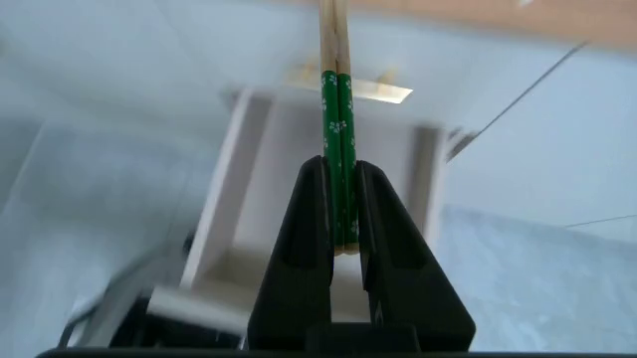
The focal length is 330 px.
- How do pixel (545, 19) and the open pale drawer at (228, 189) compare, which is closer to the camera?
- Pixel (545, 19) is closest.
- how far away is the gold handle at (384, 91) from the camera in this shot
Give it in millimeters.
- Roughly 403 millimeters from the viewpoint.
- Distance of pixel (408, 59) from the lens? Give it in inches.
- About 14.4 inches.
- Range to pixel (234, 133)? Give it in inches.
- 21.0 inches, roughly.
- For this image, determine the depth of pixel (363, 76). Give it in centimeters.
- Somewhere near 41.1 centimeters.
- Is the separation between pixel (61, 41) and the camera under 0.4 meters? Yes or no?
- No
